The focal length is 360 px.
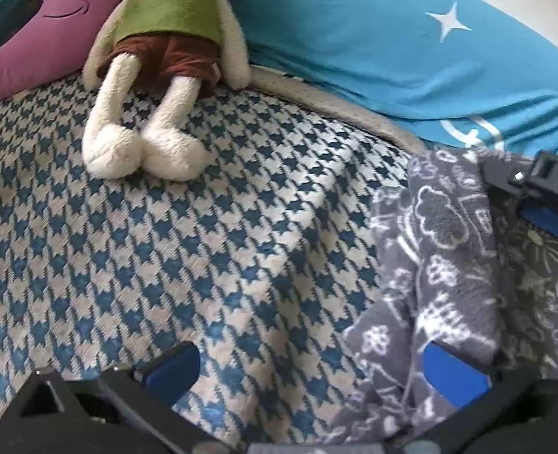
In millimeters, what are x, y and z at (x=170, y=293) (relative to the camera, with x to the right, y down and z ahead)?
(-67, 40, 212)

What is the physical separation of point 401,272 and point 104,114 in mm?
239

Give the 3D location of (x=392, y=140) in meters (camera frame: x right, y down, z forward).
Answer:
(0.113, -0.090, 0.346)

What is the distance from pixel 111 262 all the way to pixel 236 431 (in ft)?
0.44

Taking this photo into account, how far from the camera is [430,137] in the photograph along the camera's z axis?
0.35m

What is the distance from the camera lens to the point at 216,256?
0.23 metres

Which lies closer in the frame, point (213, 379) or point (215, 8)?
point (213, 379)

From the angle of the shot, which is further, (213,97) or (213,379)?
(213,97)

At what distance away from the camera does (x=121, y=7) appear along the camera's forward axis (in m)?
0.29

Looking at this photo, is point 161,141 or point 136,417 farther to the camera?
point 161,141

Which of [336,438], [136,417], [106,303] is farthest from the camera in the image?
[106,303]

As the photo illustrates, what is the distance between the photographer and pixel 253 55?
38.1cm

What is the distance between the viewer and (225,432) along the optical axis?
15.6cm

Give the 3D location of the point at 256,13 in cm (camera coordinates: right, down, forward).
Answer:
(-3.2, -24.4, 35.8)

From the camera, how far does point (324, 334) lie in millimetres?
211

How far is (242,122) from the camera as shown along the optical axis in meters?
0.32

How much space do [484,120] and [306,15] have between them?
0.724ft

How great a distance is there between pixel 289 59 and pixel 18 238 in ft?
1.04

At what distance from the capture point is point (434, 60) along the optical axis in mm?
317

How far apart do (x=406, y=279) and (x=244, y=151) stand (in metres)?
0.17

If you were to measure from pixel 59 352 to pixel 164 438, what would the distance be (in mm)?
154

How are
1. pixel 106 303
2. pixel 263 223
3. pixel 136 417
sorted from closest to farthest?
pixel 136 417
pixel 106 303
pixel 263 223

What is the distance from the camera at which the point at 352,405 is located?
0.18 metres
